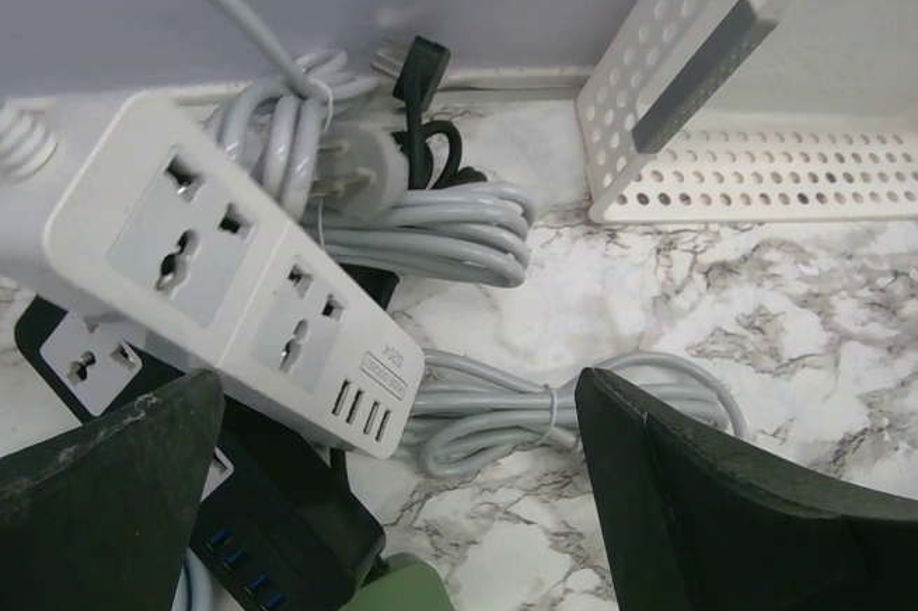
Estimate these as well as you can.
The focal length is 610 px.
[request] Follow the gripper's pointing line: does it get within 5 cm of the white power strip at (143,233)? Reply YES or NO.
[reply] NO.
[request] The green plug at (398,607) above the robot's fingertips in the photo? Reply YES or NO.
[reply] NO.
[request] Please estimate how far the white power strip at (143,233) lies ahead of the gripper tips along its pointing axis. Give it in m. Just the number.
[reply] 0.016
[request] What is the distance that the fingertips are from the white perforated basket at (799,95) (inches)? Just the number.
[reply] 14.9
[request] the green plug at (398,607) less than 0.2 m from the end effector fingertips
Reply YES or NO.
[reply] YES.
